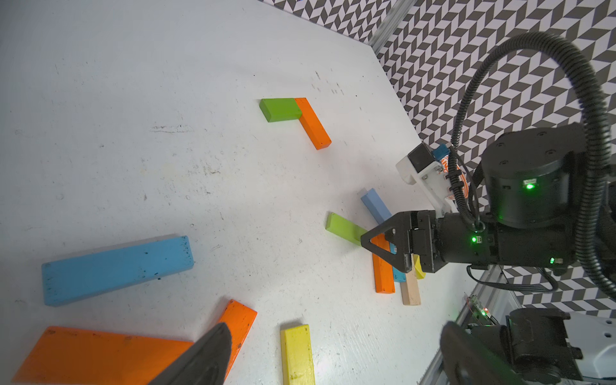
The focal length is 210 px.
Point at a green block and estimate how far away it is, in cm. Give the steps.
Position in the image: (281, 108)
Edge pixels: (261, 110), (300, 109)
Span in the image = sqrt((300 - 261)^2 + (110 - 109)^2) = 39 px
Physical span: about 6.6 cm
Distance = focal length * physical span / span in the image = 210 * 6.6 / 39 = 35.5 cm
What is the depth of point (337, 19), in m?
0.573
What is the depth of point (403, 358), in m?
0.310
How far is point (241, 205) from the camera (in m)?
0.261
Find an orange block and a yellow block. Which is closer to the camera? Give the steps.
Orange block: at (309, 119), depth: about 37.1 cm
Yellow block: at (298, 368), depth: about 21.7 cm
Compare the depths: 21.7 < 37.1
Closer: yellow block
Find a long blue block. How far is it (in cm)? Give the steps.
Position in the image: (82, 277)
Edge pixels: (112, 250), (120, 288)
Span in the image = sqrt((120 - 112)^2 + (288 - 250)^2) = 39 px
Physical span: about 2.9 cm
Distance = focal length * physical span / span in the image = 210 * 2.9 / 39 = 15.6 cm
